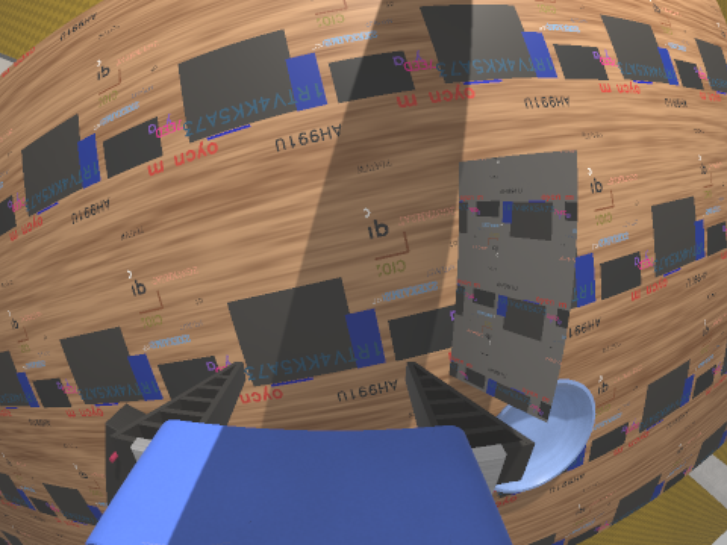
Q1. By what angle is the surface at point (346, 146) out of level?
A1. About 0°.

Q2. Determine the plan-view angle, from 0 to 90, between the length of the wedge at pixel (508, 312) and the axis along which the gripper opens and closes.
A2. About 90°.

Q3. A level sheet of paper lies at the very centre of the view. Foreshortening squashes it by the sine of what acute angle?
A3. About 80°.

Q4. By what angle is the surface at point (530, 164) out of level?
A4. About 62°.

